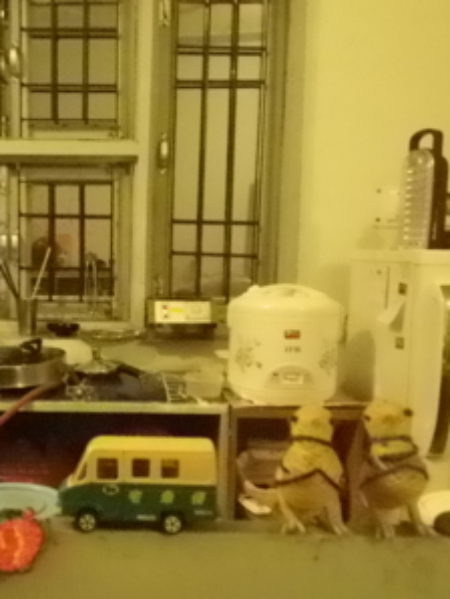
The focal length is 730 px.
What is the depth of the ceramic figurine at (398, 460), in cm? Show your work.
Opposite edges: (389, 401), (388, 537)
Actual size: about 18.7 cm
Size in the image = sqrt((389 - 388)^2 + (537 - 401)^2) = 136 px
Depth = focal length * actual size / size in the image = 730 * 18.7 / 136 = 100.4 cm
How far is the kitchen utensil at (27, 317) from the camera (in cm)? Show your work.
Opposite edges: (28, 297), (26, 336)
Actual size: about 10.6 cm
Size in the image = sqrt((28 - 26)^2 + (336 - 297)^2) = 39 px
Depth = focal length * actual size / size in the image = 730 * 10.6 / 39 = 198.4 cm
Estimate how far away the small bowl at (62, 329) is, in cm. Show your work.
Opposite edges: (46, 327), (78, 330)
Actual size: about 8.8 cm
Size in the image = sqrt((78 - 46)^2 + (330 - 327)^2) = 32 px
Depth = focal length * actual size / size in the image = 730 * 8.8 / 32 = 200.8 cm
